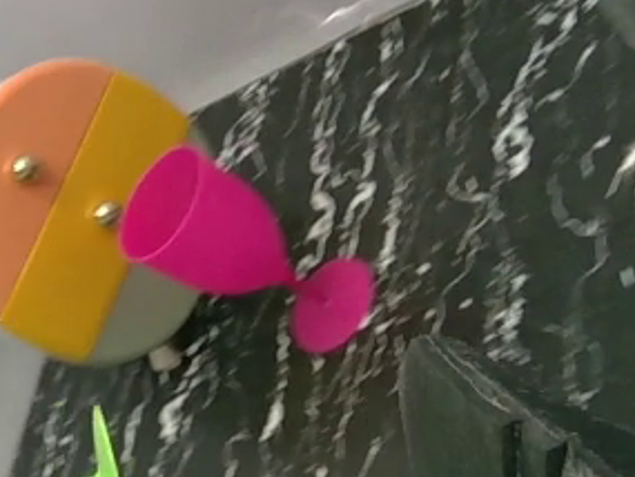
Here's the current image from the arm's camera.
> Tell me the distance between the camera and the point at (453, 74).
A) 123 centimetres
B) 222 centimetres
C) 68 centimetres
D) 403 centimetres
C)
> What is the distance between the camera and the point at (379, 21)?
A) 23 centimetres
B) 77 centimetres
C) 42 centimetres
D) 13 centimetres
B)
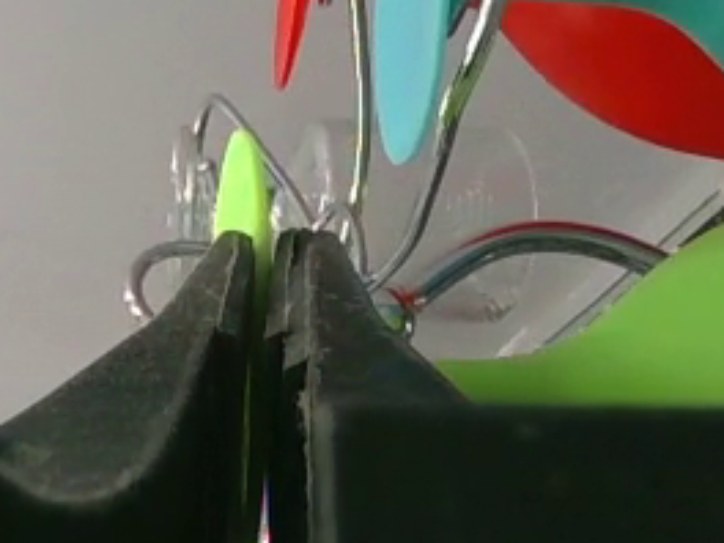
> Tell me the distance between the camera and the point at (198, 122).
A) 63 centimetres
B) 106 centimetres
C) 37 centimetres
D) 22 centimetres
A)
> What is the distance between the camera and the point at (23, 61)?
A) 34 centimetres
B) 11 centimetres
C) 19 centimetres
D) 60 centimetres
D)
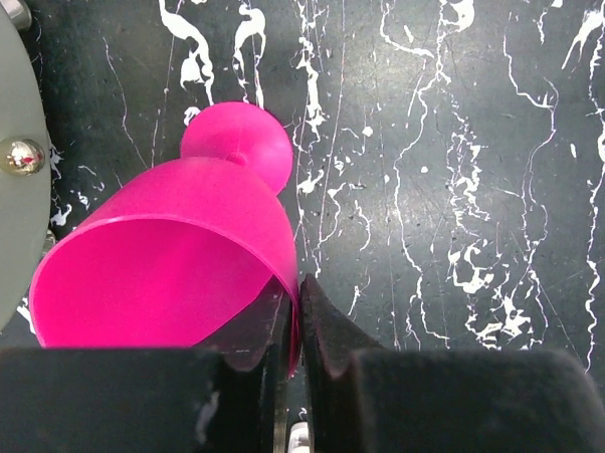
> Tell me the distance between the camera and the point at (169, 232).
A) 12 centimetres
B) 18 centimetres
B)
> What is the distance between the camera and the point at (366, 194)?
A) 9 centimetres
B) 28 centimetres
C) 52 centimetres
D) 16 centimetres
B)
